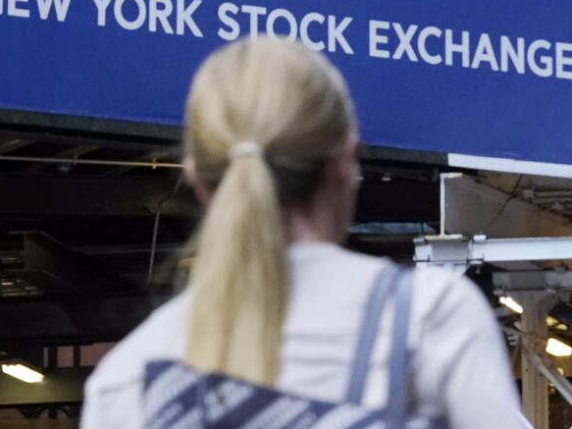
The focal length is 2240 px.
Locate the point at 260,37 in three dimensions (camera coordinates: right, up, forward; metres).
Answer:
(-0.03, 0.24, 2.99)

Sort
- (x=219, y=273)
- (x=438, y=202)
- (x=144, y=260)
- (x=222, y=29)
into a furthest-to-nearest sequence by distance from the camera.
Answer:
1. (x=144, y=260)
2. (x=438, y=202)
3. (x=222, y=29)
4. (x=219, y=273)

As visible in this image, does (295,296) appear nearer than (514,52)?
Yes

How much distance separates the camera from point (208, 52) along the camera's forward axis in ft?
54.2

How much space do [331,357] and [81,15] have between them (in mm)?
13609

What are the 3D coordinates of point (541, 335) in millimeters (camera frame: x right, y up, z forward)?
(2049, -970, 18019)

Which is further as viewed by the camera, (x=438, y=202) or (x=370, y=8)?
(x=438, y=202)

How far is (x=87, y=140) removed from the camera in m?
16.7

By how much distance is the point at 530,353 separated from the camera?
17938 millimetres

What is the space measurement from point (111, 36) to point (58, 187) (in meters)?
4.45

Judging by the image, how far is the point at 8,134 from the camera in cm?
1669

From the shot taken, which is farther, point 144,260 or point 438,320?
point 144,260

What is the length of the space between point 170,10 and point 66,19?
82 centimetres

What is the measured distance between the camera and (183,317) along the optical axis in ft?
9.36

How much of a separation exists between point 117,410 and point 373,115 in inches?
569

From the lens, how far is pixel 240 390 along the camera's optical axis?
272 cm

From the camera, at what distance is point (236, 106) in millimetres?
2814

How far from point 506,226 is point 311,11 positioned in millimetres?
2397

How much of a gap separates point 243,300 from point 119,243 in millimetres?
21049

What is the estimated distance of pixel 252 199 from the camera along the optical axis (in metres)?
2.76

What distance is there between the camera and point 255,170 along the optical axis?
9.11 ft

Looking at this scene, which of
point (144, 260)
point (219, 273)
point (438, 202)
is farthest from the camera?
point (144, 260)

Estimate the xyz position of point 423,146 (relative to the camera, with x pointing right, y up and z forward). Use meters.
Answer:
(1.06, 0.52, 17.33)
